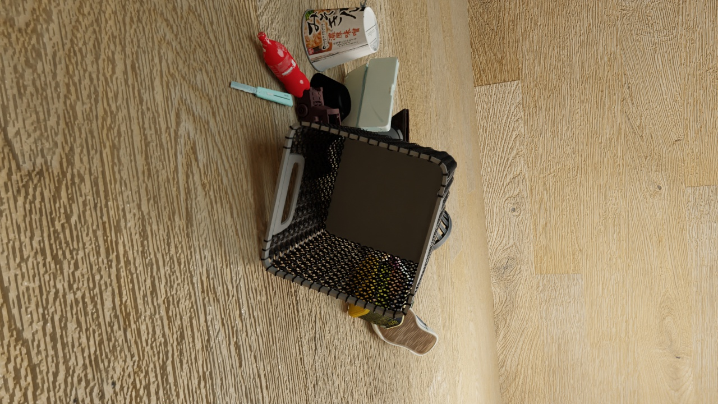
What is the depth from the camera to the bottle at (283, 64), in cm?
87.0
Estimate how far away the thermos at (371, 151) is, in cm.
119.6
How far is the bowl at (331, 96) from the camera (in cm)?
104.7
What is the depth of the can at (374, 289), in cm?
112.9
